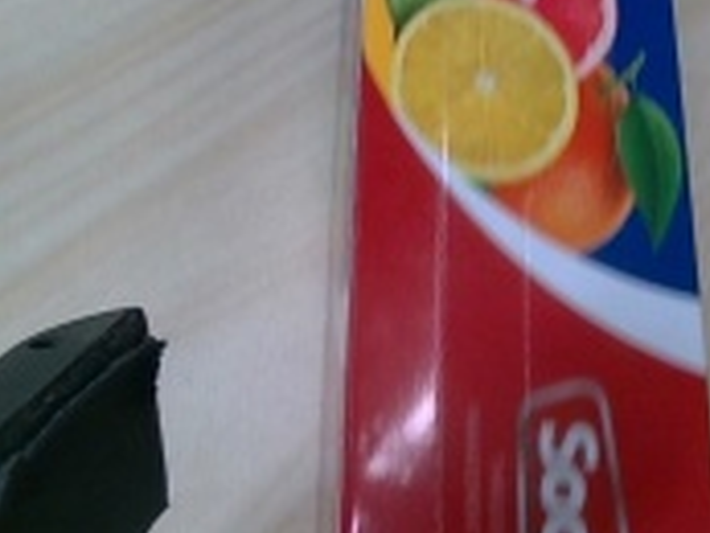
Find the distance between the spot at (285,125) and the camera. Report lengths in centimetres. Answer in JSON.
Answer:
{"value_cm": 18.7}
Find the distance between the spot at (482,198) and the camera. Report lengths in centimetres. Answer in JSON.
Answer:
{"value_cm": 13.2}
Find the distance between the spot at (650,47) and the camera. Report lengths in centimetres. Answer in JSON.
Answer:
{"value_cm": 14.2}
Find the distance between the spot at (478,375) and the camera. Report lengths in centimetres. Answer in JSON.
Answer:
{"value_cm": 12.2}
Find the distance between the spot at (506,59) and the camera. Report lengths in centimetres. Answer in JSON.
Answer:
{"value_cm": 14.0}
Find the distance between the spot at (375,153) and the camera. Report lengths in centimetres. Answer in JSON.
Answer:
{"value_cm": 13.4}
